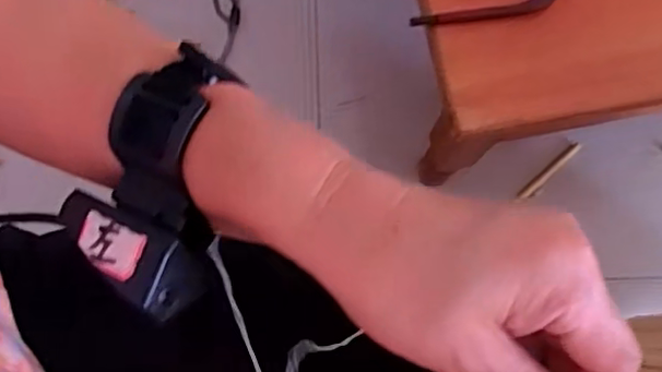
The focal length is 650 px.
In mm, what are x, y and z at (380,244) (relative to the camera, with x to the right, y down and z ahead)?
(16, 20, 211)

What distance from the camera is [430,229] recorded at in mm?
209

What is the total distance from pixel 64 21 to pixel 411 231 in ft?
0.570

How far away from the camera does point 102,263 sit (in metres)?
0.252

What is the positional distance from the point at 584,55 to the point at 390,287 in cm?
43.5

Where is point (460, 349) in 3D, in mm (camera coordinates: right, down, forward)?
(42, 54, 208)

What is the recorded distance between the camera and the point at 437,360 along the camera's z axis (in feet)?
0.699

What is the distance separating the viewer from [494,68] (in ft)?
1.846

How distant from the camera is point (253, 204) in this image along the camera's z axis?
230 millimetres

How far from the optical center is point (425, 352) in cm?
21.4

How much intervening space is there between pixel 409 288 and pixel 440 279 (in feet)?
0.034

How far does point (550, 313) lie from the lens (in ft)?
0.676

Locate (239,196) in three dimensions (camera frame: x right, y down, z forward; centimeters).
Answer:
(-3.3, 0.5, 23.4)

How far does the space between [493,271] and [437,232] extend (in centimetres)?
2.1

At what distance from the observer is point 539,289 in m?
0.202

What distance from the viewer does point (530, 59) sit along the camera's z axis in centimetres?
56.8
